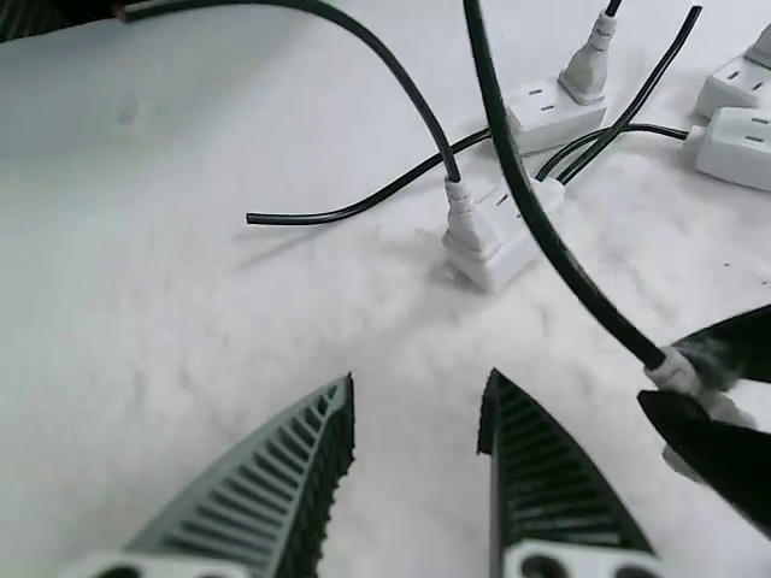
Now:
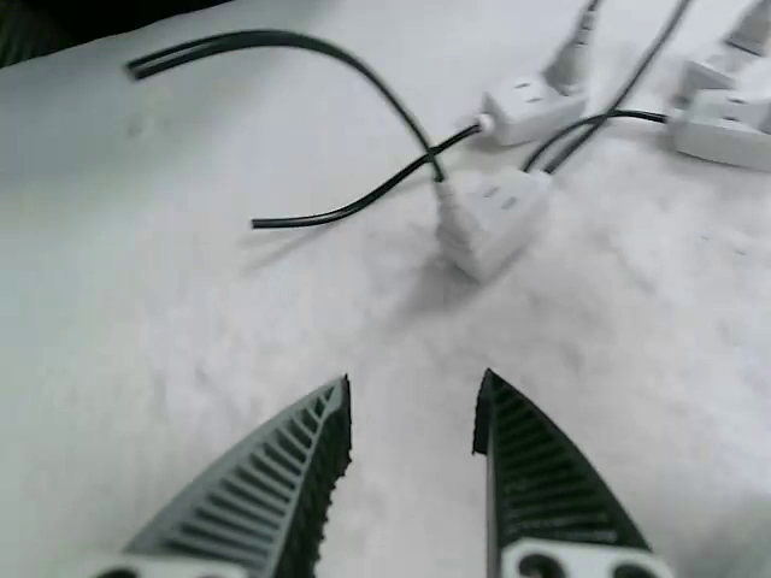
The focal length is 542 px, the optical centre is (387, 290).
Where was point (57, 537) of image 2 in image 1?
[18, 543]
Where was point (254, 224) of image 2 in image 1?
[250, 219]
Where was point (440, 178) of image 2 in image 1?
[456, 179]
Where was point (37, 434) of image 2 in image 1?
[4, 429]
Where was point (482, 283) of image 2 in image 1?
[490, 295]
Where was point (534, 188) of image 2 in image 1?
[549, 198]
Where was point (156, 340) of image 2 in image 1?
[138, 335]
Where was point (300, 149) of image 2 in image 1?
[303, 145]
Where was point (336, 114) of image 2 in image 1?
[343, 111]
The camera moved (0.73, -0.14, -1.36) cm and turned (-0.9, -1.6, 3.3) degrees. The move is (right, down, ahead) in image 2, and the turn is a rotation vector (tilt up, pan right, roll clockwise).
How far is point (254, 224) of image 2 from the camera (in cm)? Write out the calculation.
In image 1: (250, 219)
Lens distortion: small
With the camera's turn undone = (250, 219) rotated by (0.9, 1.6, -3.3) degrees = (262, 218)
Disparity in x = 262 - 254 = 8 px, too small to triangulate
Depth ≈ 28.0 cm
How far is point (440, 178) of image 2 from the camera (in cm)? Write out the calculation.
In image 1: (456, 179)
Lens distortion: small
With the camera's turn undone = (456, 179) rotated by (0.9, 1.6, -3.3) degrees = (465, 165)
Disparity in x = 465 - 440 = 25 px
Pixels from centre = 465 - 387 = 78 px
Depth = (focal length × move right - pixels from centre × move ahead) / disparity = (542 × 0.73 - 78 × (-1.36)) / 25 = (395.66 - (-106.08)) / 25 = 501.74 / 25 = 20.1 cm
